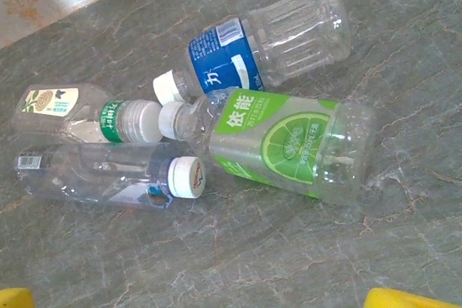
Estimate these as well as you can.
**A crop window is centered on the blue-labelled bottle @ [256, 50]. To re-center it on the green label @ [109, 112], which way should it slide, left or right?
a) right
b) left**
b

**If this photo were cut into a left photo and a right photo, which one, right or left, would the green label @ [109, 112] mostly fit into?
a) right
b) left**
b

**To get the lime-labelled bottle @ [303, 145] sharp after focusing on the green label @ [109, 112], would the focus have to move closer in?
a) no
b) yes**
b

